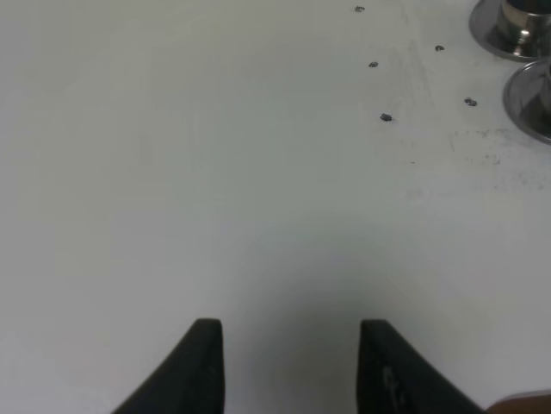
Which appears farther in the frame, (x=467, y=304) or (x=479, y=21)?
(x=479, y=21)

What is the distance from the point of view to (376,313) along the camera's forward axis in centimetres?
34.8

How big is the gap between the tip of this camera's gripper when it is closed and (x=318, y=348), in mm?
225

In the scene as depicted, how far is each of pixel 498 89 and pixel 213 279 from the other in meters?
0.283

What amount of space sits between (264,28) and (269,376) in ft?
1.051

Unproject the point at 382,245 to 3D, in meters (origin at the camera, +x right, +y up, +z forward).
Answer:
(0.073, -0.025, 0.374)

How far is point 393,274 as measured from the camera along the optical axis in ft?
1.186

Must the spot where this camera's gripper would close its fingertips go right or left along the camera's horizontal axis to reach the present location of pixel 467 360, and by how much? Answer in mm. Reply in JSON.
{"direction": "right", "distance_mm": 114}

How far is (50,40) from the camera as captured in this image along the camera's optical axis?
0.511m

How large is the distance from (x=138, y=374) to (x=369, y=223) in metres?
0.189

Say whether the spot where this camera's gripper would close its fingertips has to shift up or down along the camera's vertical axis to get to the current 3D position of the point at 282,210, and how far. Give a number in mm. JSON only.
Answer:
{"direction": "up", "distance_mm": 30}

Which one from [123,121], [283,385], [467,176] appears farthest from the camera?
[123,121]

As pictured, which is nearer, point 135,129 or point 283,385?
point 283,385

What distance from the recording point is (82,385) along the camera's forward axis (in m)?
0.336

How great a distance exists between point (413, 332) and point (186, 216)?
0.183 metres

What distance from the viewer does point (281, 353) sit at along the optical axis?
0.340 m

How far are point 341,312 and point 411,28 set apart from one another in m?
0.283

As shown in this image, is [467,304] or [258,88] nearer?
[467,304]

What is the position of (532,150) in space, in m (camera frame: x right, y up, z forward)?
(0.195, 0.046, 0.407)

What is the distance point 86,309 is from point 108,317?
18 millimetres

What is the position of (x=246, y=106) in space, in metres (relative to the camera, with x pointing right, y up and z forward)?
(-0.029, 0.089, 0.448)

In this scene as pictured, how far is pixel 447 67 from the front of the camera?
45.7 cm

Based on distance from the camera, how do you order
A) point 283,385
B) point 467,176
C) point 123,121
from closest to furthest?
point 283,385, point 467,176, point 123,121

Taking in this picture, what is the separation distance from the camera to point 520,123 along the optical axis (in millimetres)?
415

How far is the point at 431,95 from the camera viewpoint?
442 mm

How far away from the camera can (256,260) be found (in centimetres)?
37.3

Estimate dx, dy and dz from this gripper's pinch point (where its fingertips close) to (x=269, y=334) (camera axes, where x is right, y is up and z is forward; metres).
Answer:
(-0.010, -0.052, 0.223)
